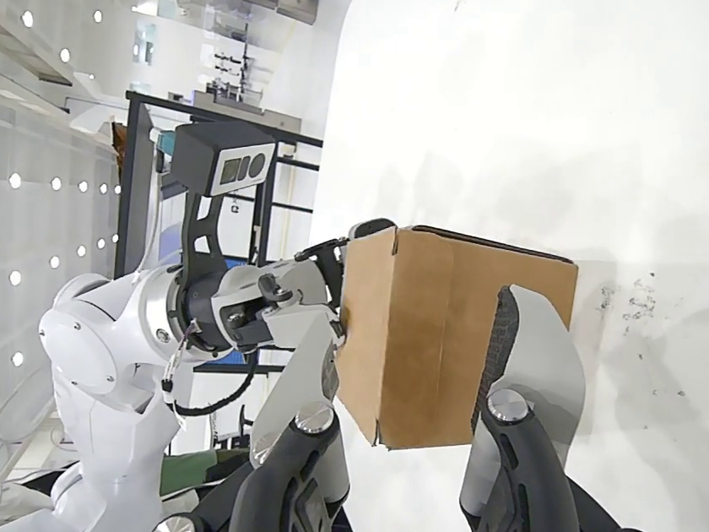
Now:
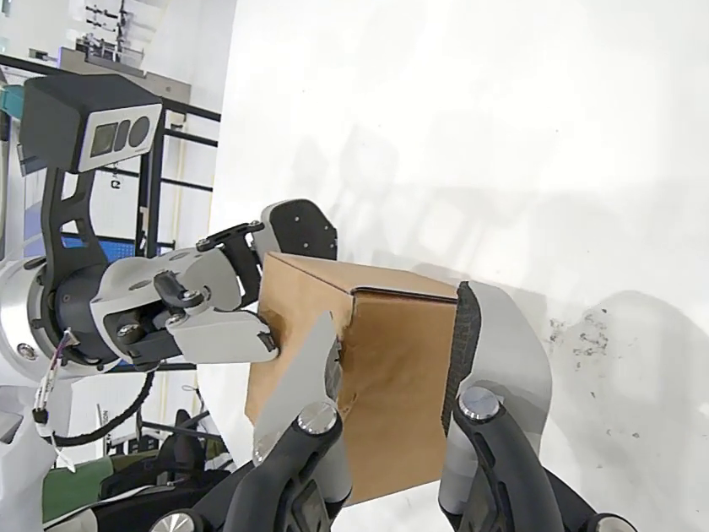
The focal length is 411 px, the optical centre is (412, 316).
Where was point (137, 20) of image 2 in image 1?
[257, 64]
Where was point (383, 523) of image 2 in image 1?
[445, 495]
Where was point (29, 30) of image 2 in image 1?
[168, 76]
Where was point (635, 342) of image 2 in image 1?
[680, 302]
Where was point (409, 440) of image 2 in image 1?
[463, 390]
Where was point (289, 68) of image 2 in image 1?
[380, 90]
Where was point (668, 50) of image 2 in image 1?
out of view
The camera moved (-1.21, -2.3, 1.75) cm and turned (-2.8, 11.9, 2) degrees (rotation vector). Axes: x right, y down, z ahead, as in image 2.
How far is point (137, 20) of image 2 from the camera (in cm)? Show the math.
Match in image 1: (257, 64)
Lens distortion: too large to triangulate
Estimated depth ≈ 371.3 cm
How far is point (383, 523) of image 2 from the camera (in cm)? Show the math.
Match in image 1: (445, 495)
Lens distortion: small
Without the rotation = (445, 495) rotated by (2.8, -11.9, -2) degrees = (365, 472)
Disparity in y = 472 − 523 = -51 px
Pixels from centre = 472 − 316 = 156 px
Depth = (focal length × move down − pixels from centre × move ahead) / disparity = (411 × (-2.3) − 156 × 1.75) / (-51) = (-945.3 − 273) / (-51) = -1218.3 / (-51) = 23.9 cm
